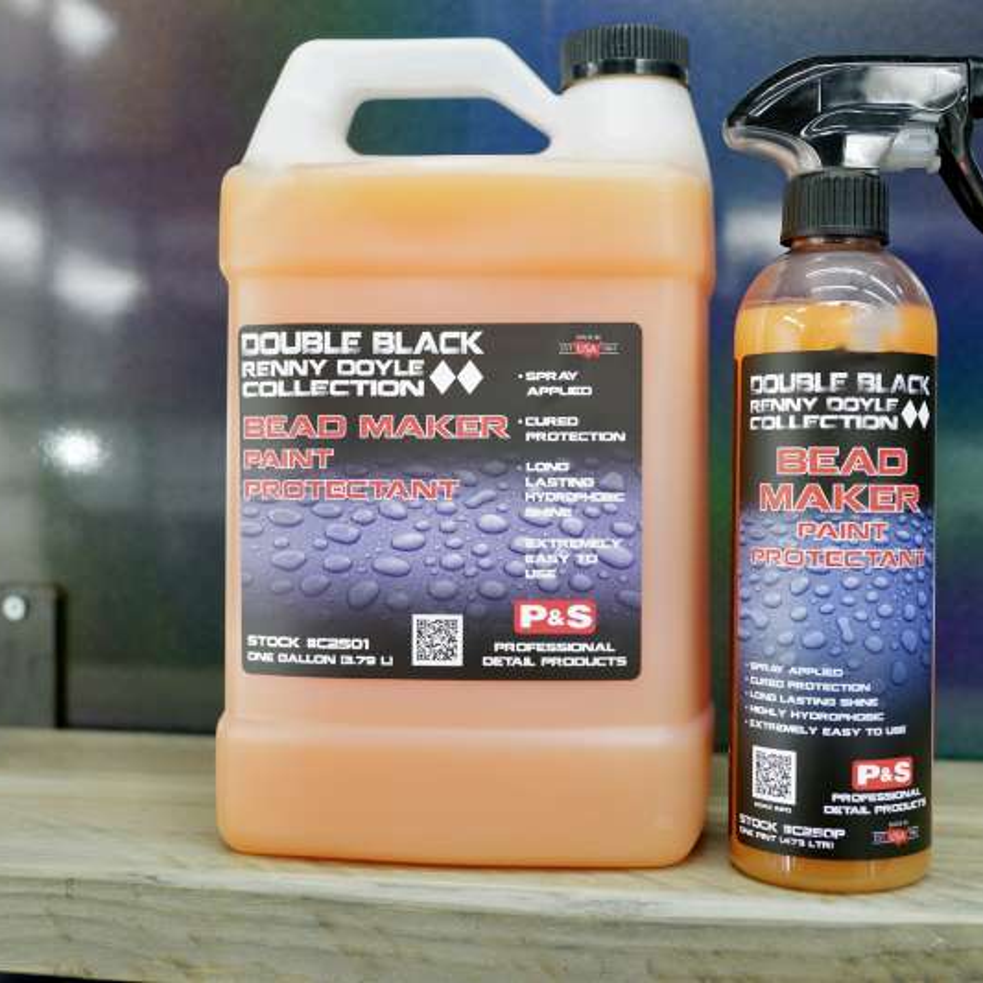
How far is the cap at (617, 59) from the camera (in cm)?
49.1
